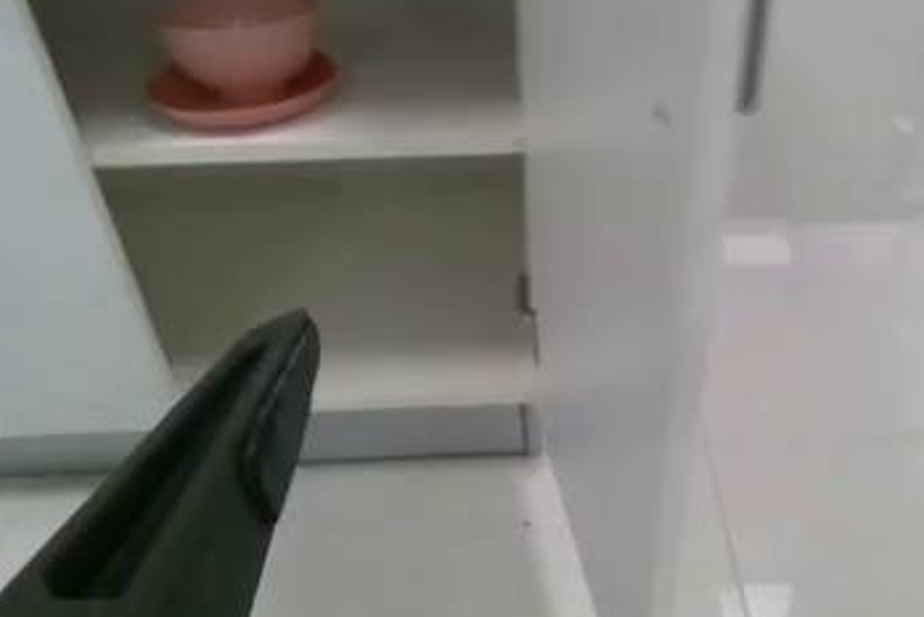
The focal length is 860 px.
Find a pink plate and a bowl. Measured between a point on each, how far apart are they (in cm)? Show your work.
Pink plate: at (181, 96), depth: about 77.6 cm
Bowl: at (229, 51), depth: about 74.4 cm
Difference in the image plane: about 6.4 cm
Depth difference = 77.6 - 74.4 = 3.2 cm
Straight-line distance = sqrt(difference in the image plane^2 + depth difference^2) = sqrt(6.4^2 + 3.2^2) = 7.2 cm
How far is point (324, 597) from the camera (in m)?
0.869
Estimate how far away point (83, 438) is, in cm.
95.4
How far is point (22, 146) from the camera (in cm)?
70.8
